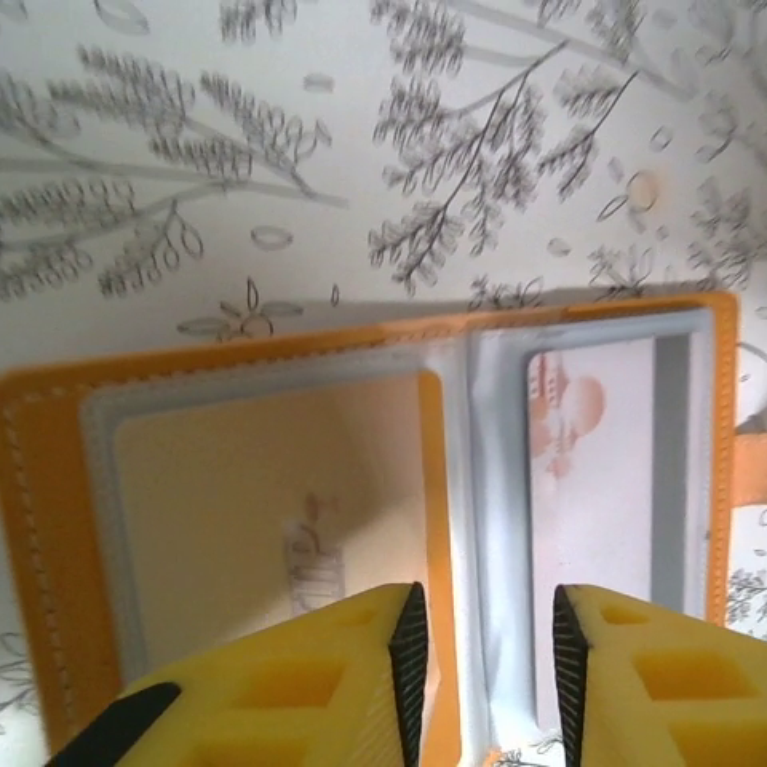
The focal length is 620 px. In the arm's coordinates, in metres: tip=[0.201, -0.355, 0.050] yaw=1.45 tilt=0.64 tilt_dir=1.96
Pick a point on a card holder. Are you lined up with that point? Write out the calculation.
Card holder: at (197, 496)
Going straight down, the gripper lands at: (404, 546)
Error right in the picture ≈ -0.035 m
Error up in the picture ≈ 0.016 m
Picture right, in the arm's axes = (cos(yaw), sin(yaw)) = (cos(1.45), sin(1.45)) = (0.121, 0.993)
Picture up, in the arm's axes = (-sin(yaw), cos(yaw)) = (-0.993, 0.121)
Move = error right * picture right + error up * picture up = -0.035 * (0.121, 0.993) + 0.016 * (-0.993, 0.121) = (-0.020, -0.033) m
Target = tip + move = (0.201, -0.355) + (-0.020, -0.033) = (0.181, -0.388) m
Distance to move = sqrt((-0.020)^2 + (-0.033)^2) = 0.039 m
Lined up (within 0.02 m)? 0.039 >= 0.02, so no
